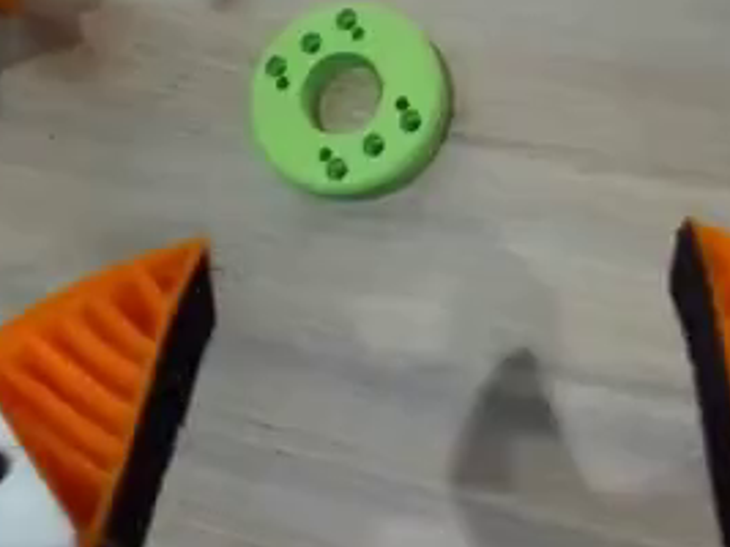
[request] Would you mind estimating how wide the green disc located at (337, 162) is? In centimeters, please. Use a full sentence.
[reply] The green disc located at (337, 162) has a width of 9.0 centimeters.
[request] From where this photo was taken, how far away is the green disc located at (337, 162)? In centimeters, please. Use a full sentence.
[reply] The green disc located at (337, 162) appears at a camera distance of 43.8 centimeters.
